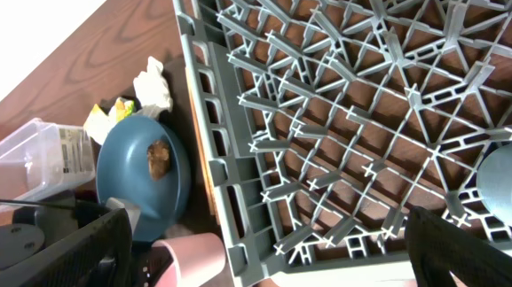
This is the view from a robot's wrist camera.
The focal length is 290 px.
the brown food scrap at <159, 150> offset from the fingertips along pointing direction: 33.7 cm
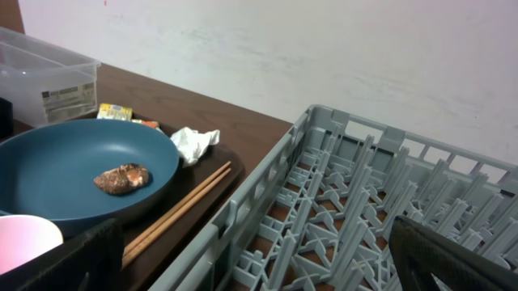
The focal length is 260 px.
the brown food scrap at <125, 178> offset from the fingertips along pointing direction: 20.4 cm
